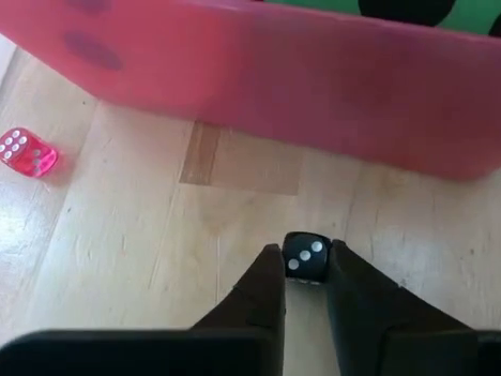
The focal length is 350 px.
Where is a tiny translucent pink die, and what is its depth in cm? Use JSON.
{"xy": [26, 153], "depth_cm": 12.5}
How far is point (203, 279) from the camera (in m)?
0.114
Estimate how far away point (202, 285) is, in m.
0.114
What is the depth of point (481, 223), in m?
0.109
